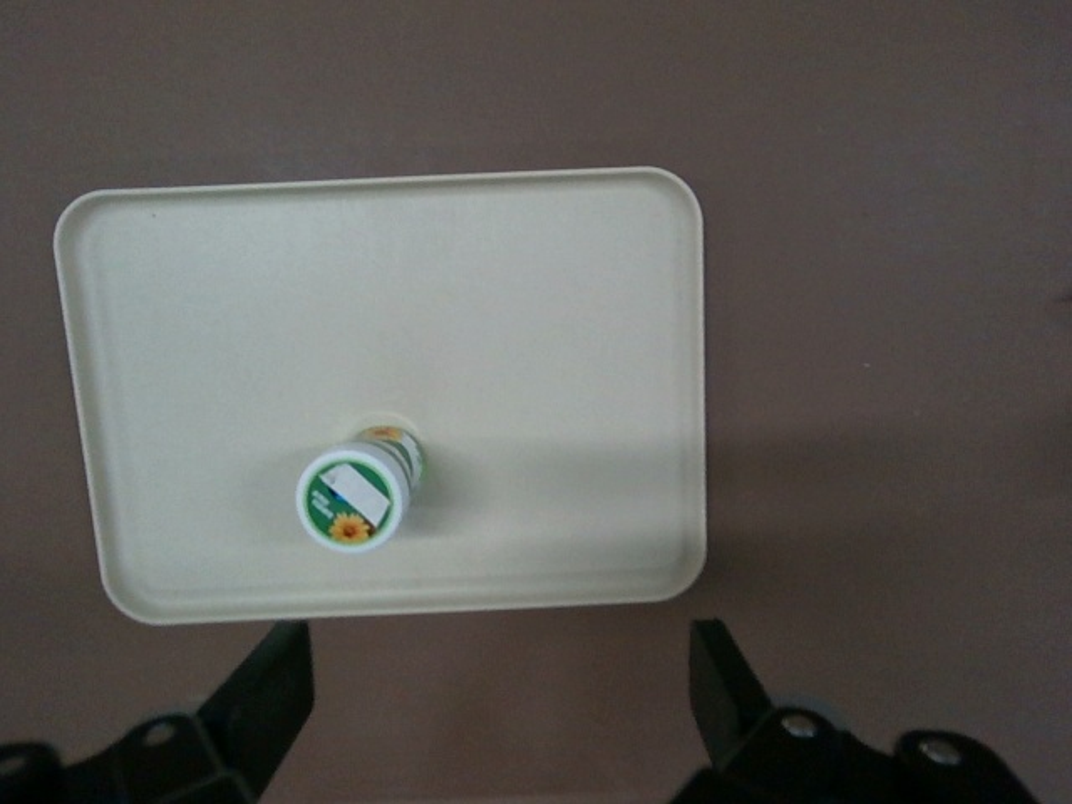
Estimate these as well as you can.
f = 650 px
### Would you mind estimating how wide the tray @ (511, 317) is (cm)? Answer in JSON.
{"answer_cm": 27.3}

### The tray @ (511, 317) — how long is it (cm)? Answer in JSON.
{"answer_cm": 38.4}

